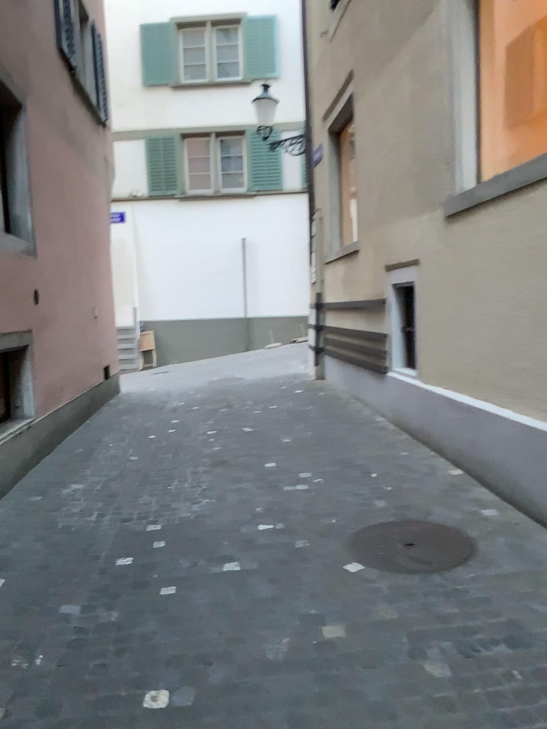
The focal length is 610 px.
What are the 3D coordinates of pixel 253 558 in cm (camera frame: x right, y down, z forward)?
(-10, 110, 332)

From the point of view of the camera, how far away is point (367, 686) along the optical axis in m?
2.21

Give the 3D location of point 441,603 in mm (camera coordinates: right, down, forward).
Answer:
(760, 1110, 2725)

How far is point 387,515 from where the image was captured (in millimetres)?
3807

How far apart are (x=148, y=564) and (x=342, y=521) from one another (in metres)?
1.20

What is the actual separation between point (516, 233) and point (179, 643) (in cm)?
303

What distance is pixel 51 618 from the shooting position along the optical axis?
110 inches

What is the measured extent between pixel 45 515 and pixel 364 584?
226 centimetres

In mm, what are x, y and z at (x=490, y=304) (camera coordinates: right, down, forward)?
(1511, -360, 4215)

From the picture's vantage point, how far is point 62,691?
2287 mm

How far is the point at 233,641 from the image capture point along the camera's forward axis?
2.55 meters

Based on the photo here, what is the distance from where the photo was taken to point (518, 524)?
3.54m

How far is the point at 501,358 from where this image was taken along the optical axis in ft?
13.4

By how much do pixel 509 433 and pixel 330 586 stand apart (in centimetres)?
169

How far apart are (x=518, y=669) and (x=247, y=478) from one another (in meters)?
2.75

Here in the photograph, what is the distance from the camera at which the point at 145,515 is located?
4.06m

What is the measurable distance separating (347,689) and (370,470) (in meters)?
2.64

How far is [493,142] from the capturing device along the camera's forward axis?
4.44 metres
